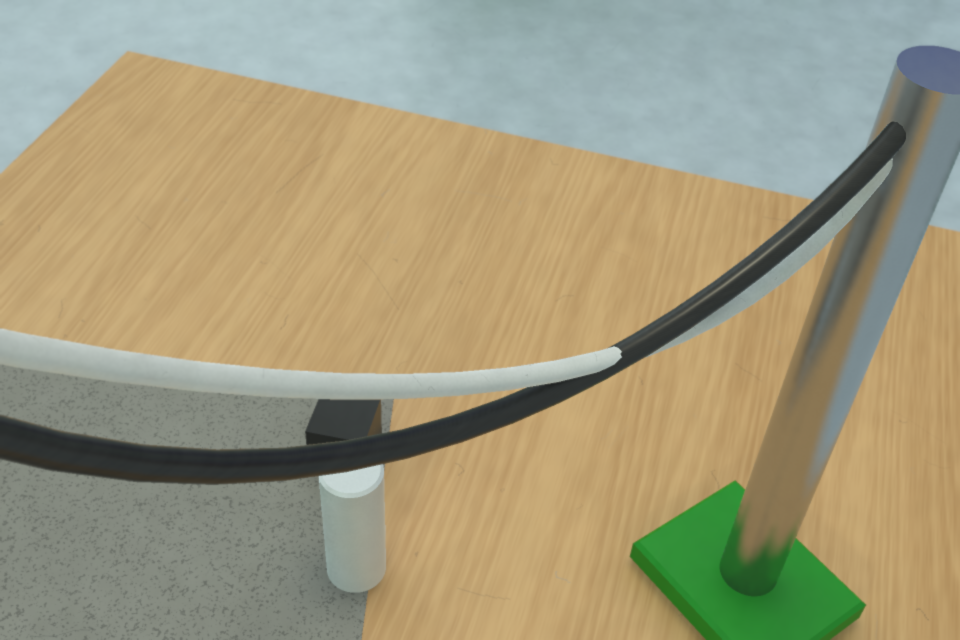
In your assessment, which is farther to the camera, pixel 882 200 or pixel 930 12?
pixel 930 12

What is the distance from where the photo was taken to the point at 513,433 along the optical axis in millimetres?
573

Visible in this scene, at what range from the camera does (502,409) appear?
11.30 inches

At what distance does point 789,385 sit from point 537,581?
164 mm

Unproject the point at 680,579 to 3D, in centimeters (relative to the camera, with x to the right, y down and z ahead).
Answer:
(8.9, 11.5, 49.7)

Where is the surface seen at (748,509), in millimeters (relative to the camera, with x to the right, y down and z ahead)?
(111, 78, 462)

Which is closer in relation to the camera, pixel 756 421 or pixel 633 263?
pixel 756 421

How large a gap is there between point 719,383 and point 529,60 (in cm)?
153.1

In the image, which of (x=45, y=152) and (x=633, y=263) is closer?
(x=633, y=263)

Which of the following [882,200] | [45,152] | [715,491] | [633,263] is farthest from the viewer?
[45,152]

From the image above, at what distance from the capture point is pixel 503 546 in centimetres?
52.4

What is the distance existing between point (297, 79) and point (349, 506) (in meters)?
1.616

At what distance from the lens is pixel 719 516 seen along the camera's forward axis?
0.523 m

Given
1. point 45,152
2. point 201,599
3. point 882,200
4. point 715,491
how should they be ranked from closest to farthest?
point 882,200 → point 201,599 → point 715,491 → point 45,152

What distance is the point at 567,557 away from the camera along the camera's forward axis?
1.711 feet

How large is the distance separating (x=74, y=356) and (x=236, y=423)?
1.258 feet

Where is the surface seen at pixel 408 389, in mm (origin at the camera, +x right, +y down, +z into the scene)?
(-16, 16, 255)

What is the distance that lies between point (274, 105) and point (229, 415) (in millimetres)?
281

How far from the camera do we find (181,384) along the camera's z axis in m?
0.210

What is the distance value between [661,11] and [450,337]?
1736mm

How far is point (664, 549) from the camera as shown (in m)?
0.508

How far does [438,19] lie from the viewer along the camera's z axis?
84.17 inches

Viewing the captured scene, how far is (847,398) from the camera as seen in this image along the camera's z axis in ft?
1.321
